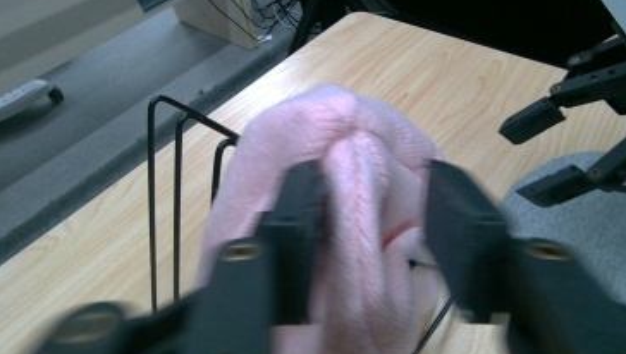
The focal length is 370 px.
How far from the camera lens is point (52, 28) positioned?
1.099m

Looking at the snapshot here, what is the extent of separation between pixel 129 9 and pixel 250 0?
50.8cm

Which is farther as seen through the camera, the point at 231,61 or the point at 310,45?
the point at 231,61

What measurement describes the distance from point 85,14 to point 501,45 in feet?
4.422

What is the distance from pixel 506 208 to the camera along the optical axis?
0.312 metres

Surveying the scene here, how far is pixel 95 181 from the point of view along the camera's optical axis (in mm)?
1264

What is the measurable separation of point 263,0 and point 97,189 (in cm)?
123.1

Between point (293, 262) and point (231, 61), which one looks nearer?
point (293, 262)

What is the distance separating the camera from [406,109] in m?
0.417

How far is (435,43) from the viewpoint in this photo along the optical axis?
1.612ft

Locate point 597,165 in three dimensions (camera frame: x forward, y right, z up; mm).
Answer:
(210, 169, 7)

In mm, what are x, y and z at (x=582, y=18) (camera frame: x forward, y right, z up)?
(1024, 782, 462)

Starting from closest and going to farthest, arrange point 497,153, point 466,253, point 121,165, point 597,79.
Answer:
point 466,253 < point 597,79 < point 497,153 < point 121,165

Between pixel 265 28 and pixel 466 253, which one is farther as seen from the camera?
pixel 265 28

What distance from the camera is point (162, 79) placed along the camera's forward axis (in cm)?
158.3

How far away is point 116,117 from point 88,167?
0.811ft

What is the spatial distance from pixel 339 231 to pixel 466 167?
302 millimetres

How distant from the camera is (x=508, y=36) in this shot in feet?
4.024

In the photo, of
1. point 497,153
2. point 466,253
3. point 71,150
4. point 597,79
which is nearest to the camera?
point 466,253

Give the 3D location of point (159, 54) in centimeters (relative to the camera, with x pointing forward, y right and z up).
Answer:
(171.9, -69.6, 55.9)

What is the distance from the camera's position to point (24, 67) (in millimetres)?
1097

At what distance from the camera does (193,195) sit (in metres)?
0.387
